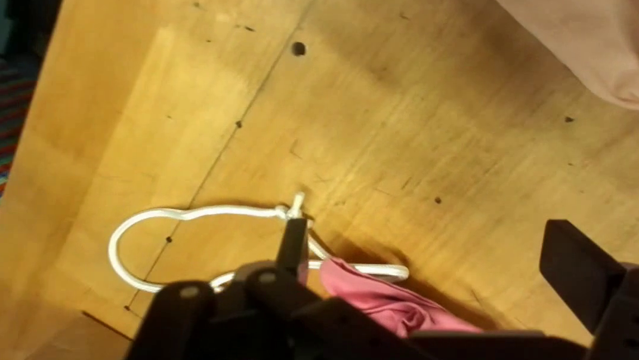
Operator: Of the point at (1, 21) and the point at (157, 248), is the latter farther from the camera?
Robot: no
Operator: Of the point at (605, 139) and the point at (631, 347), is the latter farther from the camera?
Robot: no
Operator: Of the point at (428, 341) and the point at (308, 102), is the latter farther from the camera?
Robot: yes
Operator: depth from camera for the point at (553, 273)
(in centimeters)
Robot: 14.6 centimeters
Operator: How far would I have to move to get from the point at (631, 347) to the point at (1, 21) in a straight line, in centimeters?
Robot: 161.9 centimeters
